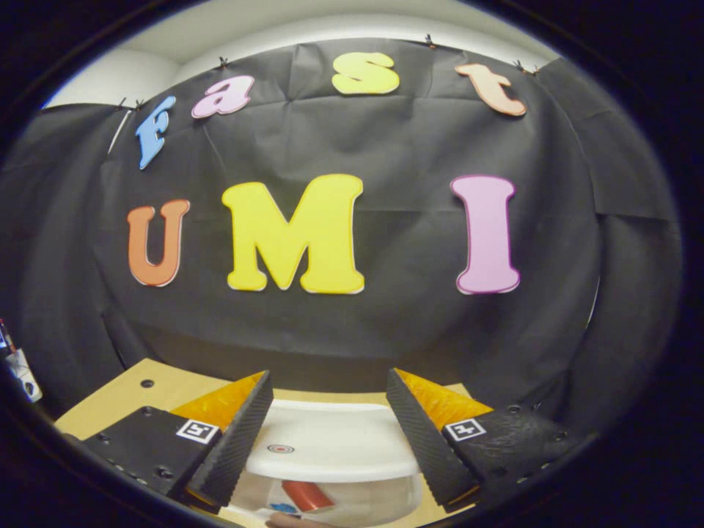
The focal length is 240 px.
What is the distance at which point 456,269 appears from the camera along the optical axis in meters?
0.485

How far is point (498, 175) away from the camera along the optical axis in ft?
1.446

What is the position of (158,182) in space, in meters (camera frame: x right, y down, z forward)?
(-0.619, -0.316, 0.516)

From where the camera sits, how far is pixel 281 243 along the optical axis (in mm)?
522

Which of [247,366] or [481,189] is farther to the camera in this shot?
[247,366]

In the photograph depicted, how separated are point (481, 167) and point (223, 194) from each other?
649 millimetres

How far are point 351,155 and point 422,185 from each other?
17.8cm

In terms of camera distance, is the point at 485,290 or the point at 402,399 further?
the point at 485,290

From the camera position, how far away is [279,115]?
1.608 ft

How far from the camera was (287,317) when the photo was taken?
548 mm

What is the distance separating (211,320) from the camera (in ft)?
1.820

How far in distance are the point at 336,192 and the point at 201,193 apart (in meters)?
0.386

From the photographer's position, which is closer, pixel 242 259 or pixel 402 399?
pixel 402 399

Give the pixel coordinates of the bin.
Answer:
(373, 506)

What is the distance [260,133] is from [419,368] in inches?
32.76

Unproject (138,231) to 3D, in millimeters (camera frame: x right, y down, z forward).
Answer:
(-704, -136, 528)

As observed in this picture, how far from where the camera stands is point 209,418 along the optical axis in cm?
6.7

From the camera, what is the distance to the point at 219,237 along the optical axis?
53.6cm
